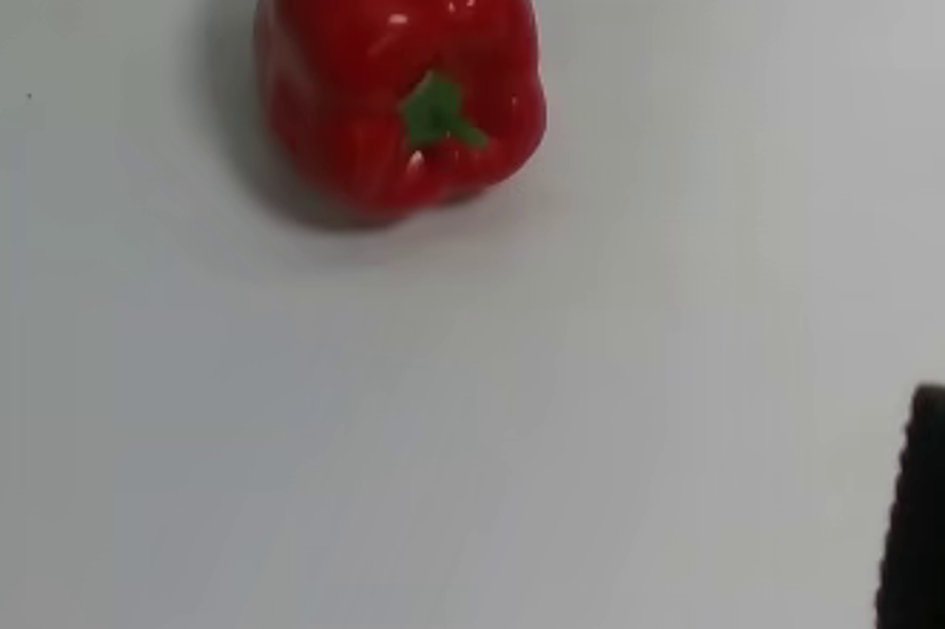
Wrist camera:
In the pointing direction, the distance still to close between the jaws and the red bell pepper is 303 mm.
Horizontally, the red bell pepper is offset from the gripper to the right.
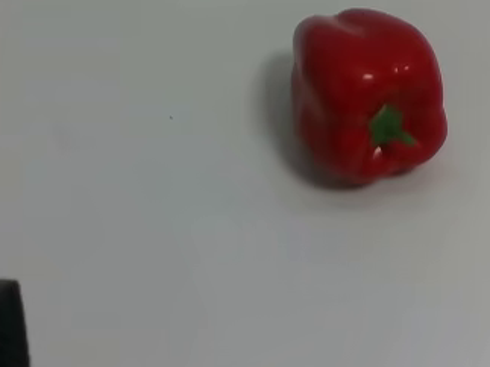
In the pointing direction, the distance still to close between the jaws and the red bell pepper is 303 mm.
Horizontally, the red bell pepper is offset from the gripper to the right.
